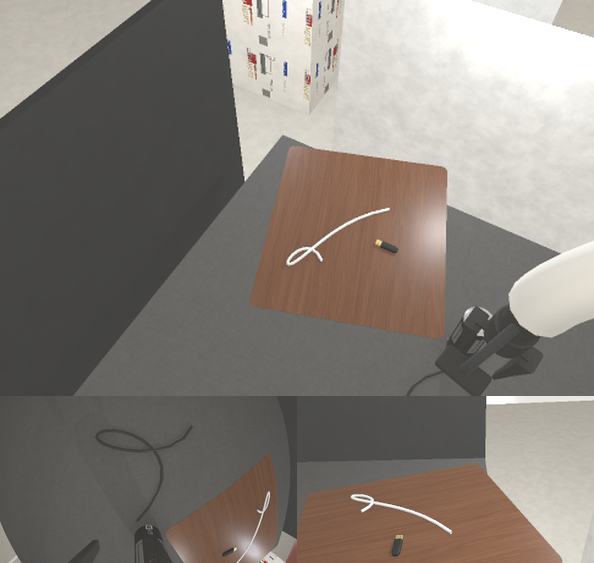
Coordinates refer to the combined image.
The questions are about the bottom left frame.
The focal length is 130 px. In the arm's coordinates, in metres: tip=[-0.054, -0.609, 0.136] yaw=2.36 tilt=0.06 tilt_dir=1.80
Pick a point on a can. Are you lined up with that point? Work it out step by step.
Can: pixel (147, 562)
Spot straight below the gripper: (130, 510)
Error right in the picture: about 0.023 m
Error up in the picture: about -0.033 m
Picture right, in the arm's axes = (cos(yaw), sin(yaw)) = (cos(2.36), sin(2.36)) = (-0.710, 0.704)
Picture up, in the arm's axes = (-sin(yaw), cos(yaw)) = (-0.704, -0.710)
Move = error right * picture right + error up * picture up = 0.023 * (-0.710, 0.704) + (-0.033) * (-0.704, -0.710) = (0.007, 0.040) m
New position = tip + move = (-0.054, -0.609) + (0.007, 0.040) = (-0.047, -0.569) m
Distance to move = sqrt(0.007^2 + 0.040^2) = 0.041 m
Lined up (within 0.02 m)? 0.041 >= 0.02, so no
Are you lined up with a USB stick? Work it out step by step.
USB stick: pixel (229, 552)
Spot straight below the gripper: (130, 510)
Error right in the picture: about 0.258 m
Error up in the picture: about -0.145 m
Picture right, in the arm's axes = (cos(yaw), sin(yaw)) = (cos(2.36), sin(2.36)) = (-0.710, 0.704)
Picture up, in the arm's axes = (-sin(yaw), cos(yaw)) = (-0.704, -0.710)
Move = error right * picture right + error up * picture up = 0.258 * (-0.710, 0.704) + (-0.145) * (-0.704, -0.710) = (-0.081, 0.285) m
New position = tip + move = (-0.054, -0.609) + (-0.081, 0.285) = (-0.135, -0.324) m
Distance to move = sqrt((-0.081)^2 + 0.285^2) = 0.296 m
Lined up (within 0.02 m)? 0.296 >= 0.02, so no
